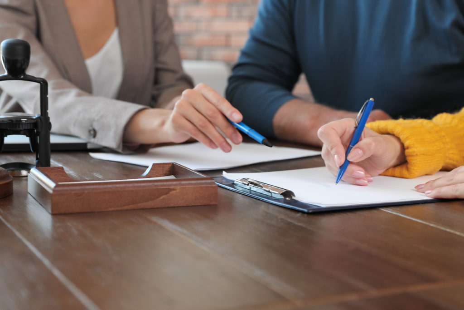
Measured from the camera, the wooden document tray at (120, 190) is 95.0 cm away.
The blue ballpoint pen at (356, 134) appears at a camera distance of 113.0 cm.
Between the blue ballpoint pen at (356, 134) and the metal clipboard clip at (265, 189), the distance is 18.4 cm.
